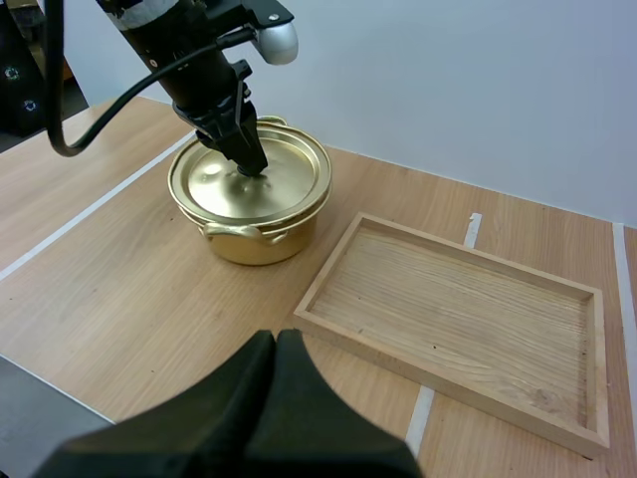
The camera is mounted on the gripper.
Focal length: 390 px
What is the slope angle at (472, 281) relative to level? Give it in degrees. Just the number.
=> 1
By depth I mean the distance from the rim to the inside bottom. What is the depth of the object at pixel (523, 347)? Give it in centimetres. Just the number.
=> 1.6
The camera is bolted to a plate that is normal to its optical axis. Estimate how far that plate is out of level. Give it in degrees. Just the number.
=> 45
